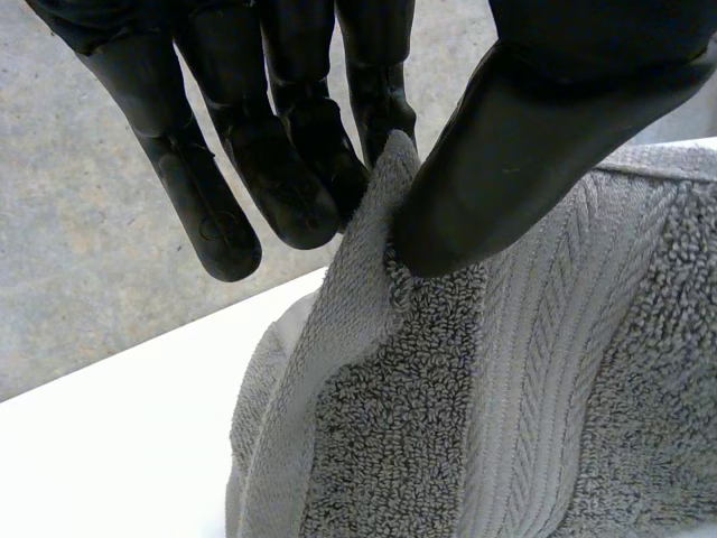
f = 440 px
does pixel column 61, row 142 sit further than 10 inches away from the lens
yes
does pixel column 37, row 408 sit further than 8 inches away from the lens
yes
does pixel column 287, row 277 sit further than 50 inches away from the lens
no
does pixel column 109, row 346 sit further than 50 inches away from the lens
no
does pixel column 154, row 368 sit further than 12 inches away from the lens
yes
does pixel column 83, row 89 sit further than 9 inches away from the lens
yes
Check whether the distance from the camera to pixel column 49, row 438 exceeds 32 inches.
no
